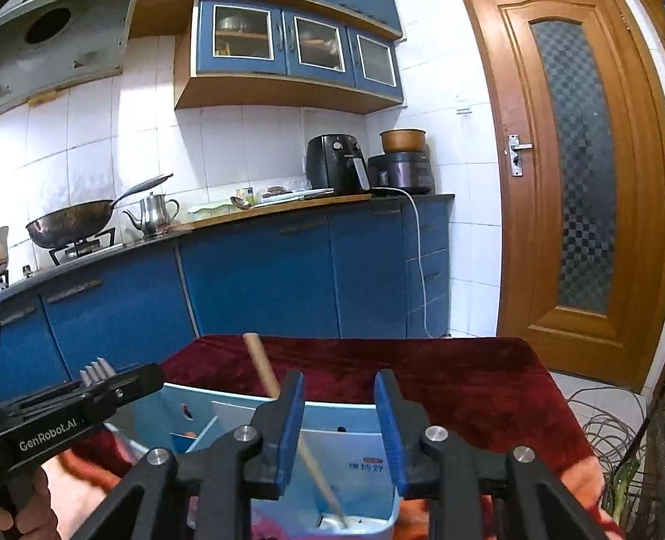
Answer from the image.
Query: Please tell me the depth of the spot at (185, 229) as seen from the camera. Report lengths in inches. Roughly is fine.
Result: Around 27 in.
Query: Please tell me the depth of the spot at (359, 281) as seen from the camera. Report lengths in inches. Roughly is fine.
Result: Around 42 in.
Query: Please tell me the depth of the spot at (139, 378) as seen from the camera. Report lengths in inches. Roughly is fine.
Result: Around 6 in.
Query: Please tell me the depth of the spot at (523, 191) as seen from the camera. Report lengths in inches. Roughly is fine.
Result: Around 40 in.
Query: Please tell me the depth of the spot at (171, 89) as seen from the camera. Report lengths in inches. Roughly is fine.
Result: Around 38 in.
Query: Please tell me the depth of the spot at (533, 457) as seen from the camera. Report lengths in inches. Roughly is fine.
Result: Around 2 in.
